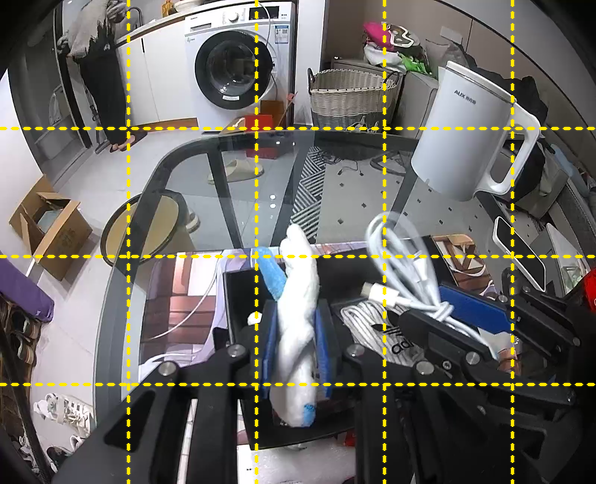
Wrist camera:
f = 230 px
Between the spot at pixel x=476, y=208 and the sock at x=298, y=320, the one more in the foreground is the sock at x=298, y=320.
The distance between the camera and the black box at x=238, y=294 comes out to 15.4 centimetres.
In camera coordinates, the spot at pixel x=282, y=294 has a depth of 11.7 centimetres.
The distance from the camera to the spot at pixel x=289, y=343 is 9.4 centimetres.
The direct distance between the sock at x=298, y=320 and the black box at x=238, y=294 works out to 6.7 centimetres.
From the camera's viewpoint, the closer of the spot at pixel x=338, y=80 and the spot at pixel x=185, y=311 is the spot at pixel x=185, y=311.
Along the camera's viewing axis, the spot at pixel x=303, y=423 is 8.0 centimetres out.
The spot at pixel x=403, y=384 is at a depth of 6.2 centimetres.
